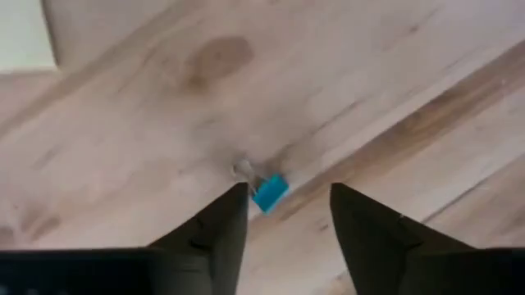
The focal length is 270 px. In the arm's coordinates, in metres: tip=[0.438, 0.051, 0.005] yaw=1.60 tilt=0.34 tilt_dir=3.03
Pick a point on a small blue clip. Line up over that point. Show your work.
Small blue clip: pixel (269, 192)
Where the gripper would land: (291, 190)
Error right in the picture ≈ -0.010 m
Error up in the picture ≈ 0.000 m
Picture right, in the arm's axes = (cos(yaw), sin(yaw)) = (cos(1.60), sin(1.60)) = (-0.029, 1.000)
Picture up, in the arm's axes = (-sin(yaw), cos(yaw)) = (-1.000, -0.029)
Move = error right × picture right + error up × picture up = -0.010 × (-0.029, 1.000) + 0.000 × (-1.000, -0.029) = (0.000, -0.010) m
Goal = tip + move = (0.438, 0.051) + (0.000, -0.010) = (0.438, 0.041) m
Length of the move = √(0.000² + (-0.010)²) = 0.010 m
Lined up to begin with (within 0.02 m)? 0.010 < 0.02, so yes
